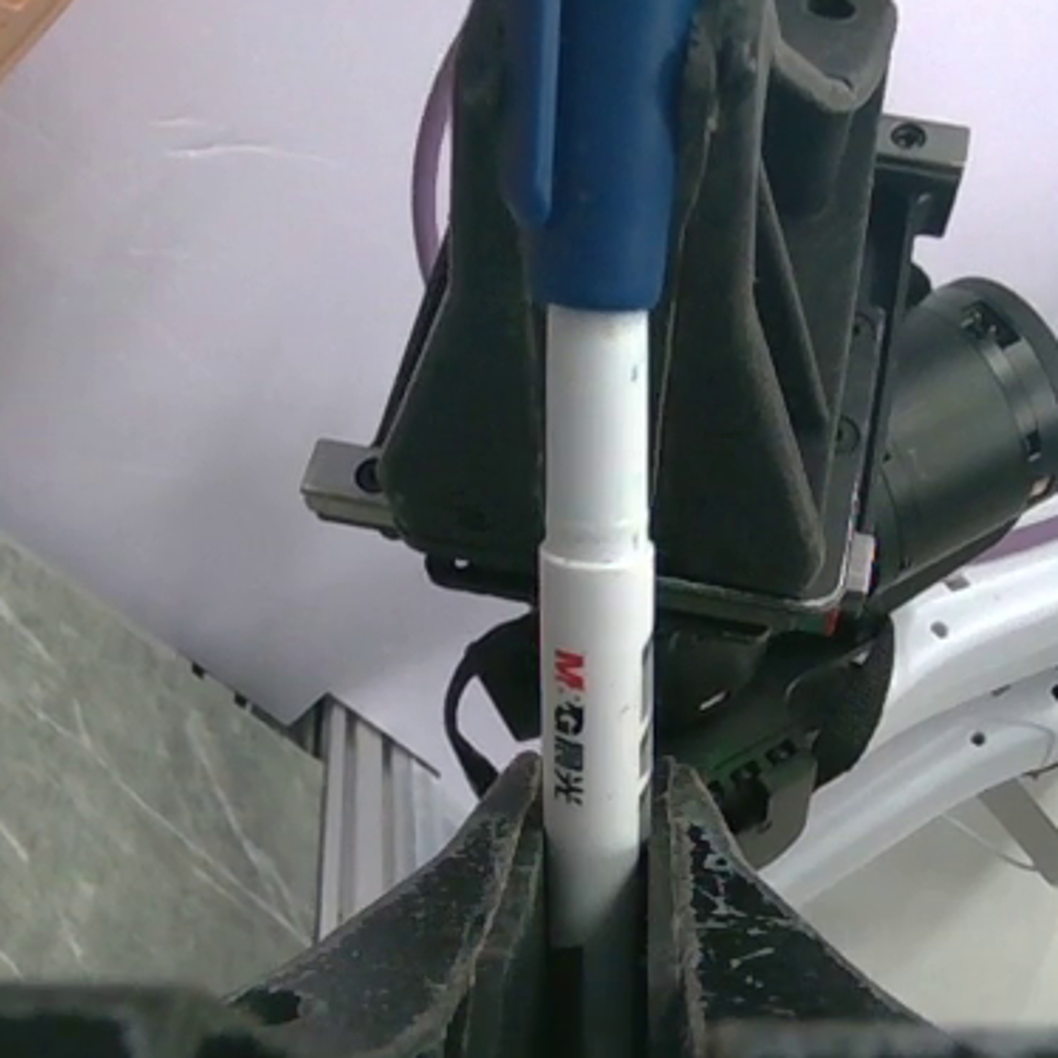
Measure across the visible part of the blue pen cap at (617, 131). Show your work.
Physical size ≈ 1.2 cm
Edge pixels: (513, 131), (674, 131)
Size in the image = 674 − 513 = 161 px
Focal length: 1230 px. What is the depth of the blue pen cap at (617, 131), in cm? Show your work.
Distance from the camera = focal length × physical size / size in the image = 1230 × 1.2 / 161 = 9.2 cm
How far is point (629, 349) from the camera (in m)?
0.094
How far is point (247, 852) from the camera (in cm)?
57.6
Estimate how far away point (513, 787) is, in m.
0.125
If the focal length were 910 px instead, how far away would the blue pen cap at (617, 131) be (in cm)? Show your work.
Distance from the camera = focal length × physical size / size in the image = 910 × 1.2 / 161 = 6.8 cm
